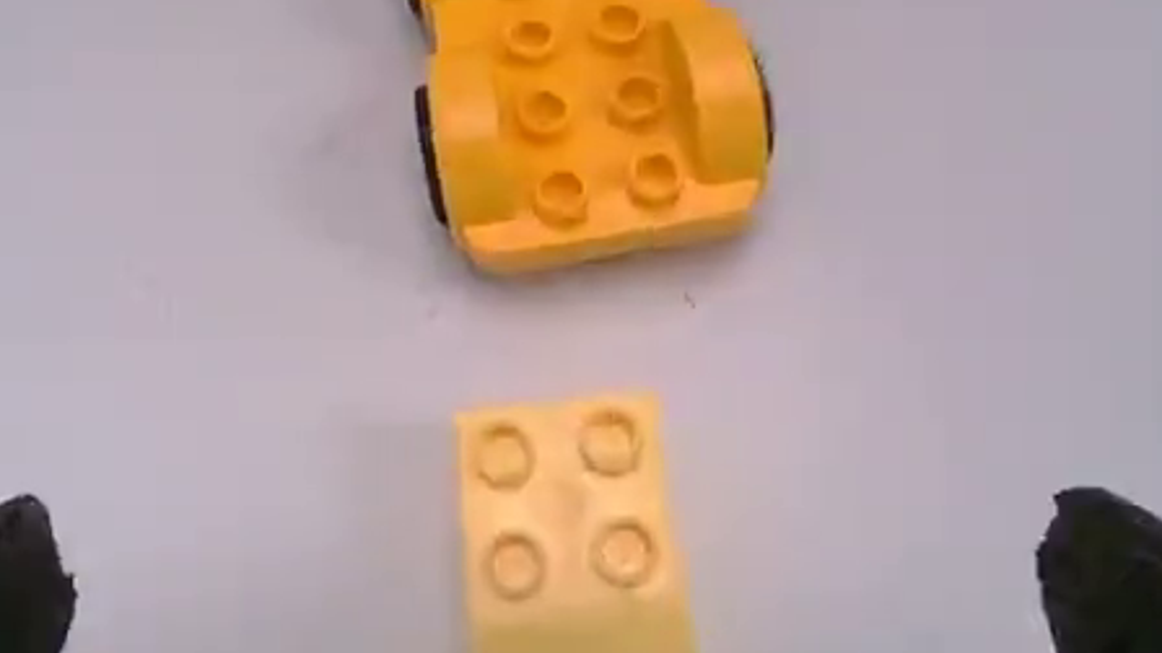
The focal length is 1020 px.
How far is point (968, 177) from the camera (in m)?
0.194
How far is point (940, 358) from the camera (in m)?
0.179
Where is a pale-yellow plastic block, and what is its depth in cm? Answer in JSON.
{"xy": [579, 592], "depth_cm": 14.5}
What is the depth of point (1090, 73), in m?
0.203
